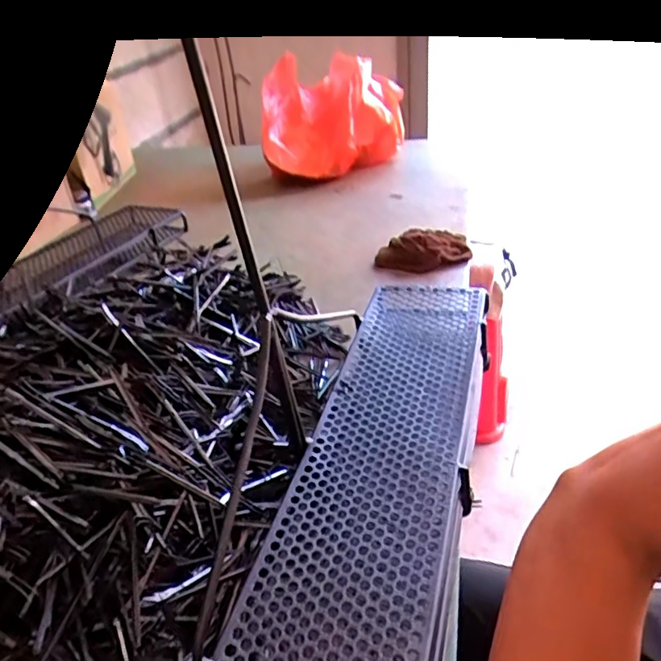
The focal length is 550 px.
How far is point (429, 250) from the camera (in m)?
0.904
